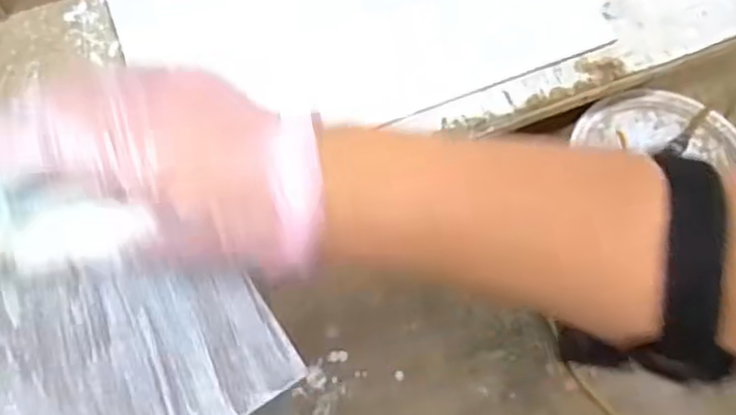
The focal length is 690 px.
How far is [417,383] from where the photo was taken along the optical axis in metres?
1.261

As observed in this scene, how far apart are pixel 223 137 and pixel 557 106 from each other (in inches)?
18.97

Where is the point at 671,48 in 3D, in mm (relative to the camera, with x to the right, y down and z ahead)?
(292, -156, 678)

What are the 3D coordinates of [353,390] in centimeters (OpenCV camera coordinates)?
(-2.9, 31.2, 122.8)

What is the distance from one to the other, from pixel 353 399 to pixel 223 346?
38.73 inches

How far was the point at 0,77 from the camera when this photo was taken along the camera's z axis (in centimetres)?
61.0

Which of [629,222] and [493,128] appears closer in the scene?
[629,222]

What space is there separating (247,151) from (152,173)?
0.115 feet

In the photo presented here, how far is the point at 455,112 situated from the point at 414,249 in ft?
1.303

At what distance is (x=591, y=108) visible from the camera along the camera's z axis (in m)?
1.113

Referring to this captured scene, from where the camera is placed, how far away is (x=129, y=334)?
0.873 feet

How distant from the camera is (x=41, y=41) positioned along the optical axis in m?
0.625

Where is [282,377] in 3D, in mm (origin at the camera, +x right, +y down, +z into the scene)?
(-35, 67, 279)

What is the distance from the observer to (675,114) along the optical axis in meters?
1.136

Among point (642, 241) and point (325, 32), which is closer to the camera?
point (642, 241)

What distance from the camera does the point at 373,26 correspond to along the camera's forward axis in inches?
27.10

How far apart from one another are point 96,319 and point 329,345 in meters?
1.014

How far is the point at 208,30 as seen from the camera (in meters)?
0.659

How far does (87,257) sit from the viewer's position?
24.7cm

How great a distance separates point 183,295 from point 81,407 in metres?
0.056
